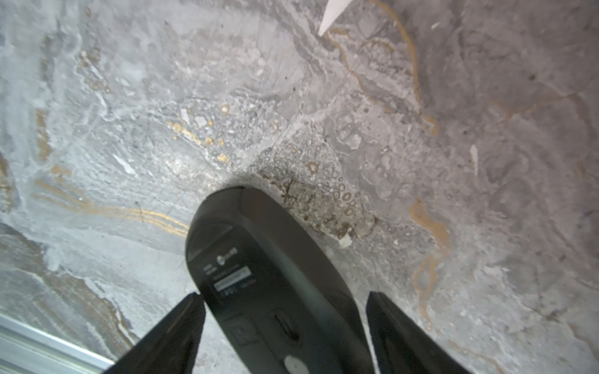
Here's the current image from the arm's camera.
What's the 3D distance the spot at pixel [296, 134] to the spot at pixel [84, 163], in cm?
It's about 10.1 centimetres.
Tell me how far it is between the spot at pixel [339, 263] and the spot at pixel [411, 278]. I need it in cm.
Roughly 3.8 centimetres.
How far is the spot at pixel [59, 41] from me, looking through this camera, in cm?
Approximately 8.6 centimetres.
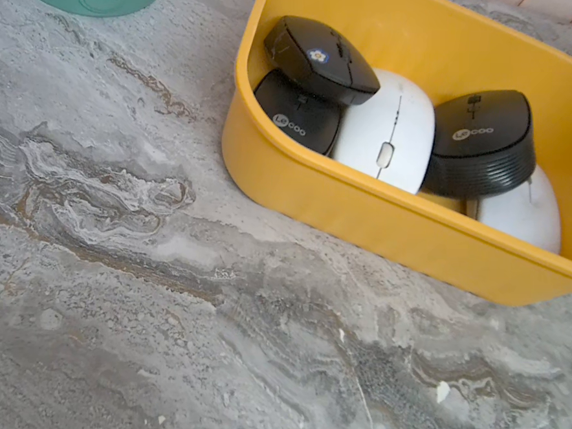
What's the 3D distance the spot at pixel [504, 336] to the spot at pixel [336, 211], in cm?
It's about 13.0 centimetres.
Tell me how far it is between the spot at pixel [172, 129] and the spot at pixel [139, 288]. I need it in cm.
Roughly 10.3 centimetres.
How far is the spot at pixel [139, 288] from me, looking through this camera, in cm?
Approximately 21.3 centimetres.
